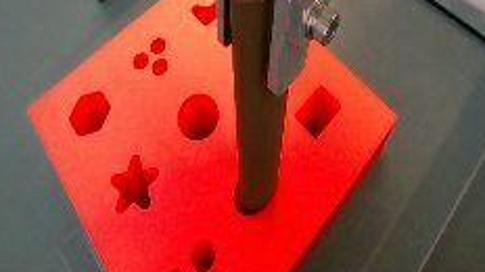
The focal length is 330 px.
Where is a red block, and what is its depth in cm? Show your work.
Position in the image: (151, 180)
Edge pixels: (63, 81), (303, 256)
Size in the image = √((303 − 63)² + (256 − 81)²) = 297 px
Actual size ≈ 23.6 cm
Depth = focal length × actual size ÷ size in the image = 330 × 23.6 ÷ 297 = 26.2 cm
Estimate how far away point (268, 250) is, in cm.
22.9
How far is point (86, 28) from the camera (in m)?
0.394
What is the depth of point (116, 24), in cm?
39.5
